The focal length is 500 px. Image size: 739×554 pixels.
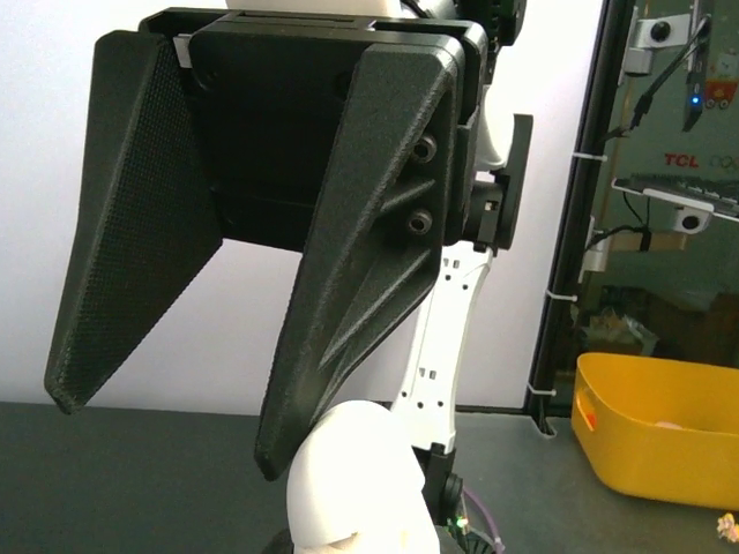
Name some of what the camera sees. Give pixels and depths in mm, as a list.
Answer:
- yellow bin [701,443]: 591 mm

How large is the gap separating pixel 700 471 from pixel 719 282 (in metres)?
2.683

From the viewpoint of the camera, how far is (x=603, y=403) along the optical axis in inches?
25.27

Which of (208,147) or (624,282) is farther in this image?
(624,282)

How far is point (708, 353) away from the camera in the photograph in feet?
9.621

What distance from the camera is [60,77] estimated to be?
2.154ft

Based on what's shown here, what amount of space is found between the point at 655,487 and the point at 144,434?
0.670 meters

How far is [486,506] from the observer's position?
1.987ft

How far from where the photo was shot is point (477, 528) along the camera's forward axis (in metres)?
0.573

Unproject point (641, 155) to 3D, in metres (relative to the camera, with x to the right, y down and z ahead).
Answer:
(1.355, -0.607, 2.511)

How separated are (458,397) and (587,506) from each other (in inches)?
10.03

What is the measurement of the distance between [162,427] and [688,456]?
68.5 centimetres

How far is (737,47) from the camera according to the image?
2.382m

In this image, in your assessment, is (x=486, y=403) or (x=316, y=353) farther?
(x=486, y=403)

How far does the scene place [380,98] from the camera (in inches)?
4.19

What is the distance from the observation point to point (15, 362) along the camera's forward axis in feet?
2.496

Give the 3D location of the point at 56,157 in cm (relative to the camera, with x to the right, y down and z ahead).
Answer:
(-43.3, -16.5, 68.4)

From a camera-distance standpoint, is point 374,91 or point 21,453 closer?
point 374,91
